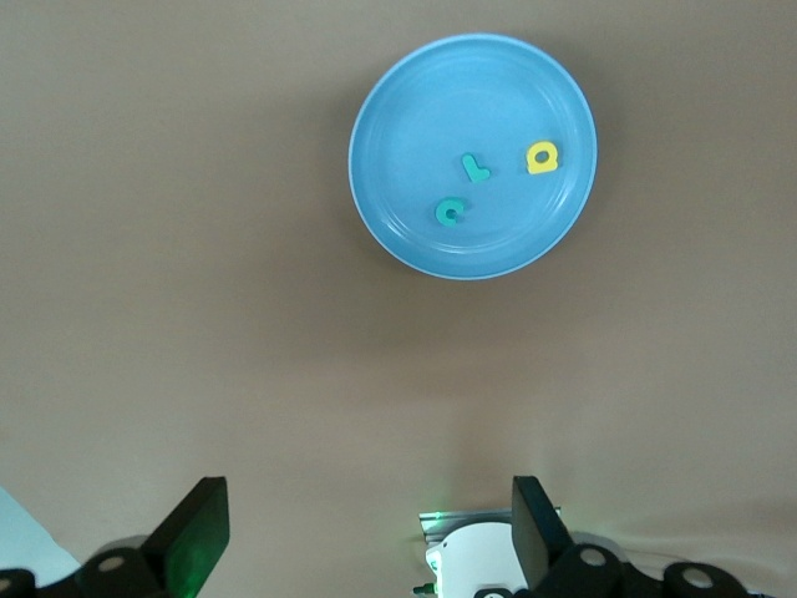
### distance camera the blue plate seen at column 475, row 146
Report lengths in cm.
Somewhere near 39.2 cm.

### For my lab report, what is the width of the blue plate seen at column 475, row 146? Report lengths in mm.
That'd be about 193 mm.

